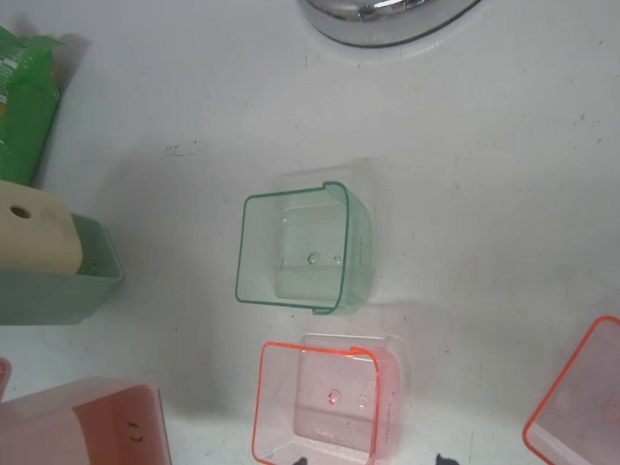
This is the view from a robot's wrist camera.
Input: Ranking the spot at pixel (x=159, y=227) and the spot at pixel (x=88, y=129) by distance from the camera, which comes out farther?
Output: the spot at pixel (x=88, y=129)
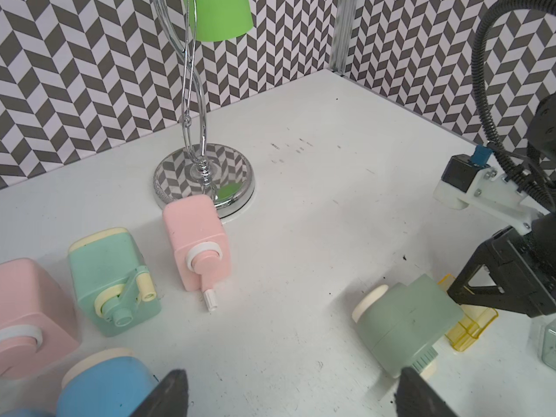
Input: Ranking the spot at pixel (x=44, y=58) and the spot at pixel (x=547, y=199) by distance from the camera, which comes out farther?
Output: the spot at pixel (x=44, y=58)
